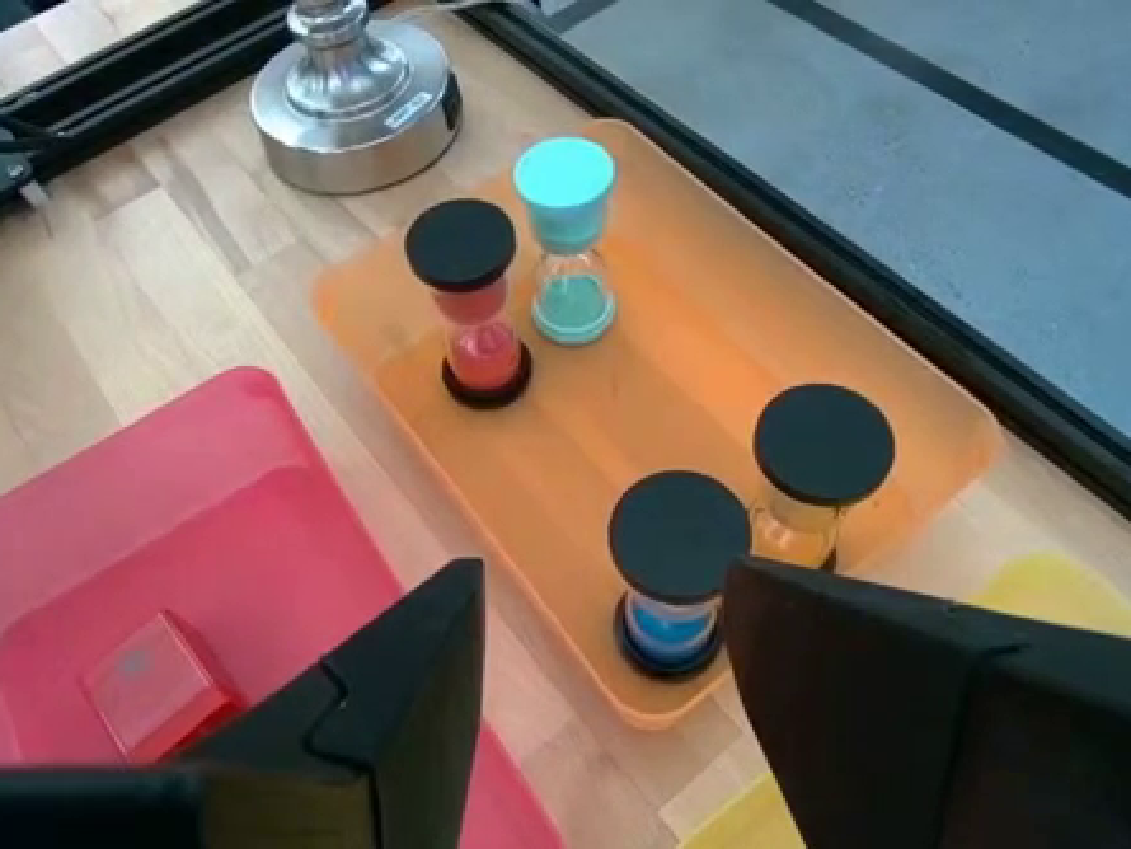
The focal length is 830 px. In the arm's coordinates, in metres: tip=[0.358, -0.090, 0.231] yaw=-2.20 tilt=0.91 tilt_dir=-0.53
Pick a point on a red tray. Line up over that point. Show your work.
Red tray: pixel (31, 585)
Going straight down, the gripper lands at: (642, 832)
Error right in the picture ≈ -0.275 m
Error up in the picture ≈ 0.103 m
Picture right, in the arm's axes = (cos(yaw), sin(yaw)) = (cos(-2.20), sin(-2.20)) = (-0.589, -0.808)
Picture up, in the arm's axes = (-sin(yaw), cos(yaw)) = (0.808, -0.589)
Move = error right · picture right + error up · picture up = -0.275 · (-0.589, -0.808) + 0.103 · (0.808, -0.589) = (0.245, 0.162) m
Goal = tip + move = (0.358, -0.090) + (0.245, 0.162) = (0.603, 0.072) m
Length of the move = √(0.245² + 0.162²) = 0.294 m
Already lined up (within 0.02 m)? 0.294 ≥ 0.02, so no
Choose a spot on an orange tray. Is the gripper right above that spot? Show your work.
Orange tray: pixel (898, 382)
Going straight down, the gripper lands at: (642, 832)
Error right in the picture ≈ 0.136 m
Error up in the picture ≈ 0.202 m
Picture right, in the arm's axes = (cos(yaw), sin(yaw)) = (cos(-2.20), sin(-2.20)) = (-0.589, -0.808)
Picture up, in the arm's axes = (-sin(yaw), cos(yaw)) = (0.808, -0.589)
Move = error right · picture right + error up · picture up = 0.136 · (-0.589, -0.808) + 0.202 · (0.808, -0.589) = (0.083, -0.229) m
Goal = tip + move = (0.358, -0.090) + (0.083, -0.229) = (0.441, -0.319) m
Length of the move = √(0.083² + (-0.229)²) = 0.244 m
Lined up (within 0.02 m)? 0.244 ≥ 0.02, so no
